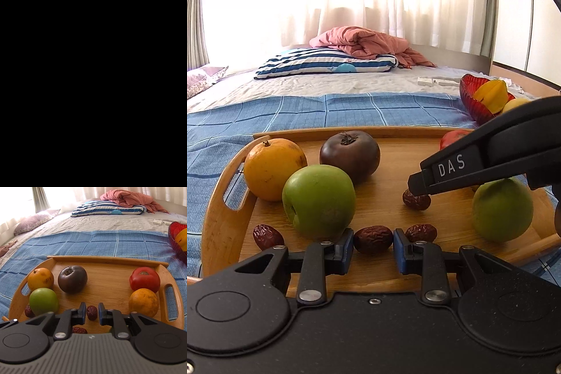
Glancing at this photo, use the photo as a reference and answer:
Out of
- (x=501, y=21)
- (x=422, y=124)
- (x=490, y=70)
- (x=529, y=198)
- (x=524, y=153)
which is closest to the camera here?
(x=524, y=153)

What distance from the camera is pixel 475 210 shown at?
0.170 metres

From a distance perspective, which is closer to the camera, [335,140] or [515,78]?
[335,140]

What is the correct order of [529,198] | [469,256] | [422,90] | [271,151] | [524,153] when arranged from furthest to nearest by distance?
[422,90] → [271,151] → [529,198] → [469,256] → [524,153]

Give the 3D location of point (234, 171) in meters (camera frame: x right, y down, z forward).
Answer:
(-0.152, -0.015, 0.198)

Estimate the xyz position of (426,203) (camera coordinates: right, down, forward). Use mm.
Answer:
(51, 16, 202)

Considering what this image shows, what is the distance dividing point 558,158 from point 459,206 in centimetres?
16.9

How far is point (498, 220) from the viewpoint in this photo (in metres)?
0.153

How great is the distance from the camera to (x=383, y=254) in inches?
6.58

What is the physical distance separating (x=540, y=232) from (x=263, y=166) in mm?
291

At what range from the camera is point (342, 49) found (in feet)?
2.895

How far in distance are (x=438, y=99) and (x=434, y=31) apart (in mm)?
1233

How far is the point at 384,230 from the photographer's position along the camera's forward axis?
0.509 ft

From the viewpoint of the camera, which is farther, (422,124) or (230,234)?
(422,124)

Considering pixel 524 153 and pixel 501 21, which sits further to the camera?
pixel 501 21

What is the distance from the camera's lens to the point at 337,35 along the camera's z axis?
2.807ft

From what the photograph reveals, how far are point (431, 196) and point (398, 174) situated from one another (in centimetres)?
4.9

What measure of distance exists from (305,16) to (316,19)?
8.1 cm

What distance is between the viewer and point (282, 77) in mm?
825

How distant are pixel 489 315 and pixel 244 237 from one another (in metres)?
0.194

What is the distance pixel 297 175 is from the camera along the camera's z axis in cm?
15.1

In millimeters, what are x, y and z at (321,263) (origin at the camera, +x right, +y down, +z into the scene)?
(-21, 31, 82)

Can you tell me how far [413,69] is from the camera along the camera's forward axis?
105.7 centimetres
